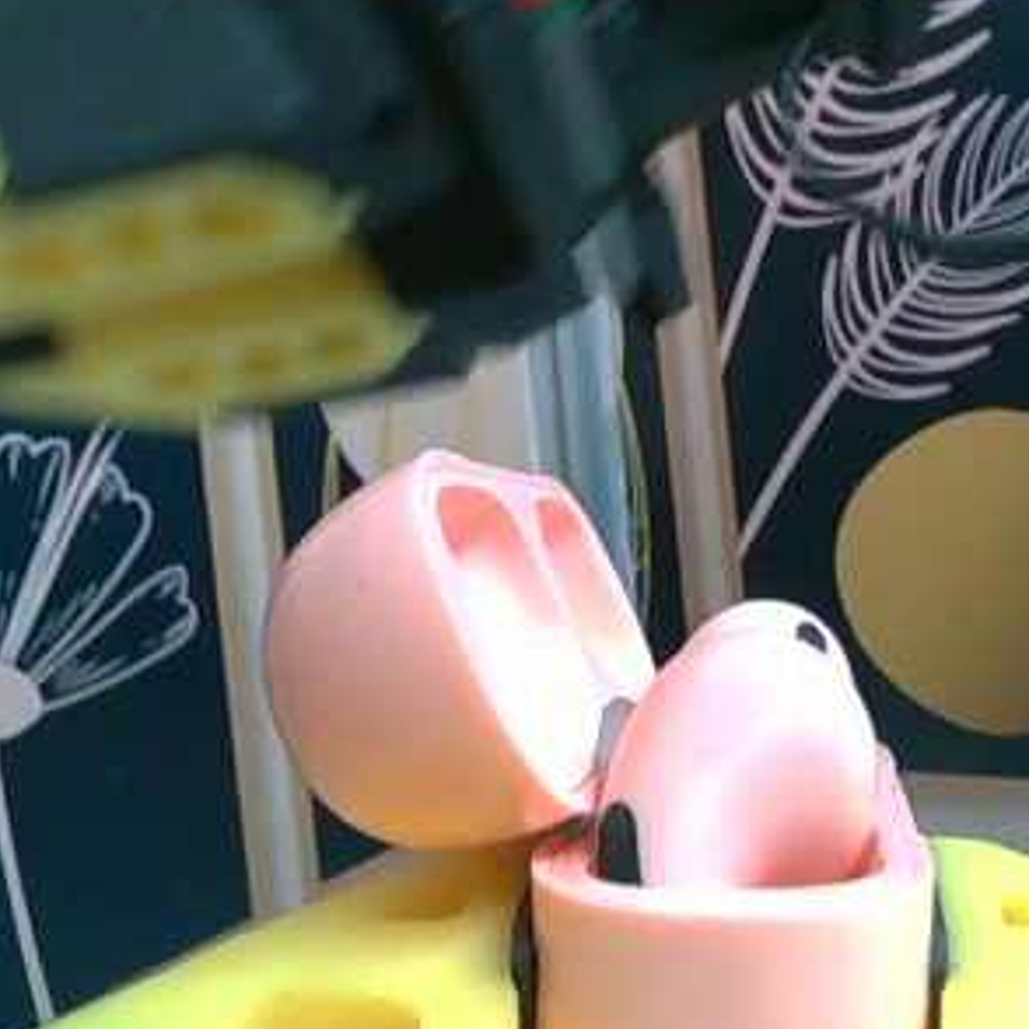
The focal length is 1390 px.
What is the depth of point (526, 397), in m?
0.864
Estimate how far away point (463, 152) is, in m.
0.171
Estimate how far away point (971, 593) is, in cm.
77.0
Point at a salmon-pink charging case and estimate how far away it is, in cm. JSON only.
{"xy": [453, 638], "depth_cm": 7.3}
